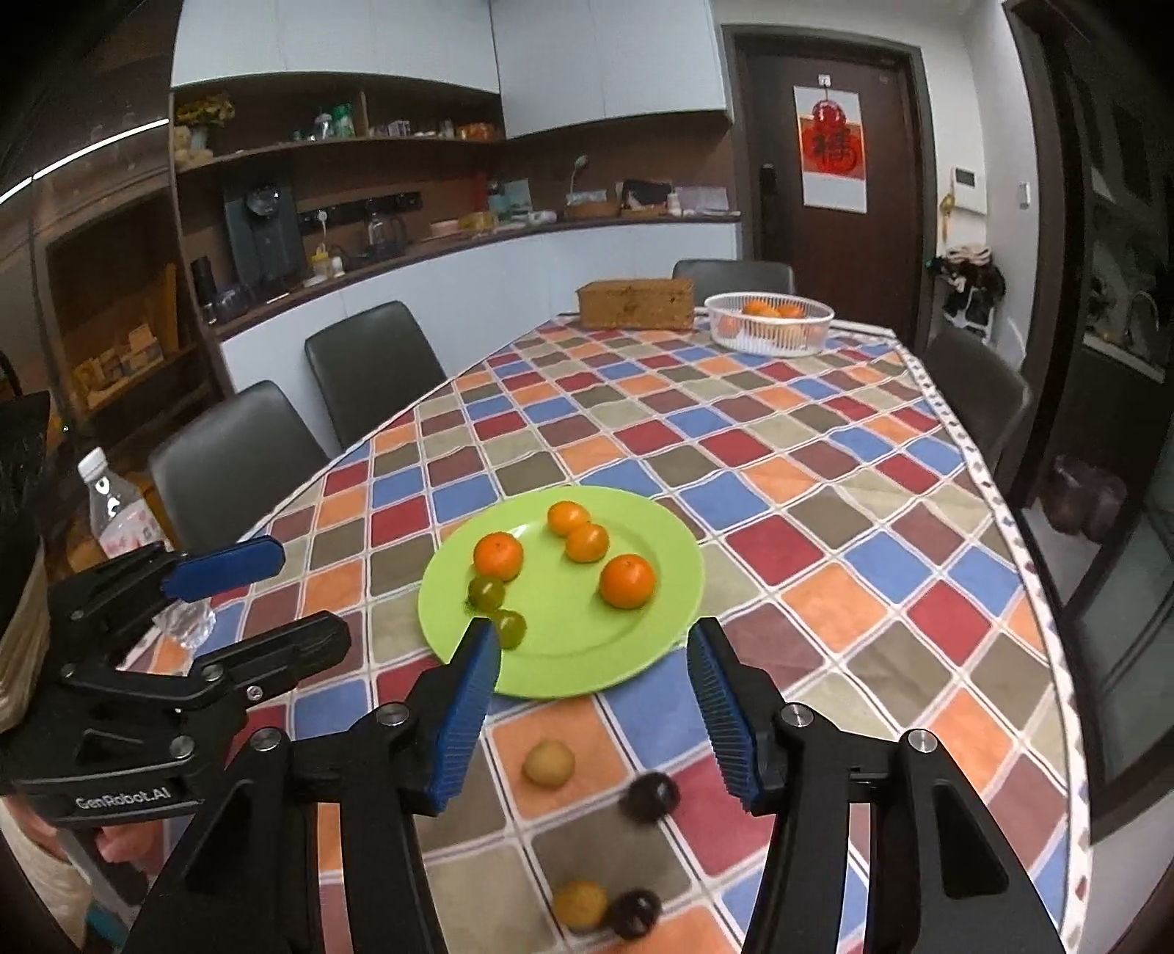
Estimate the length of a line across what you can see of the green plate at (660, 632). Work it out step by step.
Physical size ≈ 21.4 cm
Edge pixels: (420, 621), (704, 563)
Size in pixels = √((704 - 420)² + (621 - 563)²) = 290 px
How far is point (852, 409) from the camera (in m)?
0.552
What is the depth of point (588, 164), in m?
1.763
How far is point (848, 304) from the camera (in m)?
1.892
